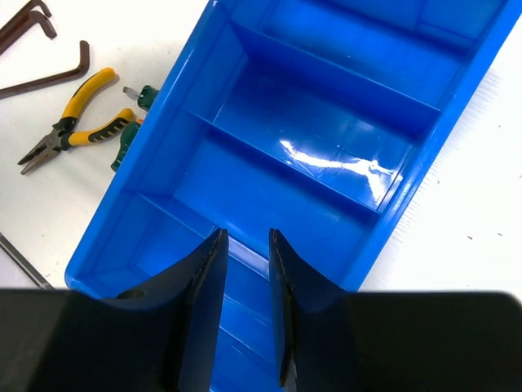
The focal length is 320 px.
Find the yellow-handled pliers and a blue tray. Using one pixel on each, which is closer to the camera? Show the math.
Yellow-handled pliers: pixel (62, 138), depth: about 36.0 cm
Blue tray: pixel (302, 118), depth: about 30.2 cm
Depths: 30.2 < 36.0
Closer: blue tray
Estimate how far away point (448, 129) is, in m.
0.197
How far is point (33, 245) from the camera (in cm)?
37.4
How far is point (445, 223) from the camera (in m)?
0.268
